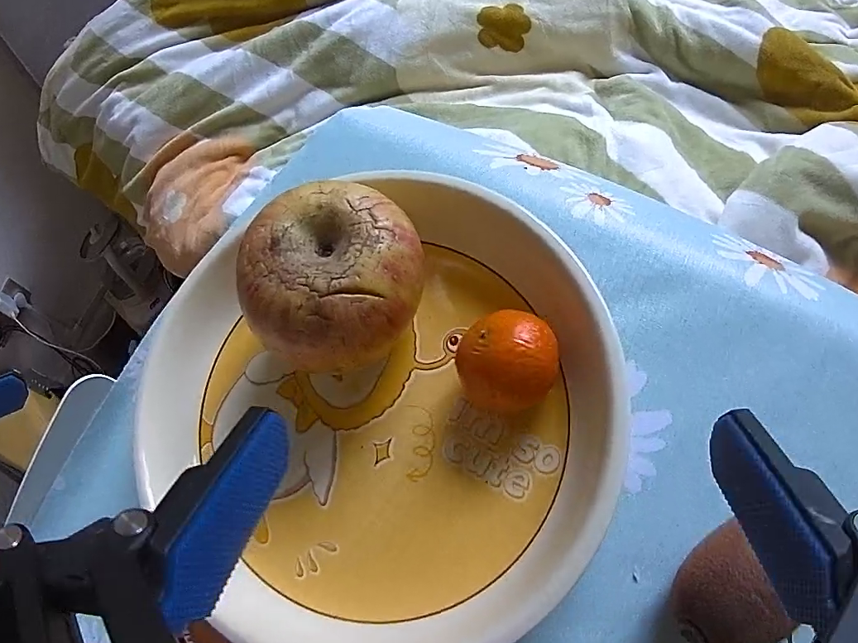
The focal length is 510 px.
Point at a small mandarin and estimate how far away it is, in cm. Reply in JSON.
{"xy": [510, 350], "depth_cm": 16.3}
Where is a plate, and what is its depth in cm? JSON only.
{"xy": [422, 530], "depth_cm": 16.5}
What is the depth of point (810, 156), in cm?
34.7
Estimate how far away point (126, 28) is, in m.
0.578
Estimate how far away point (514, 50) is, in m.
0.543
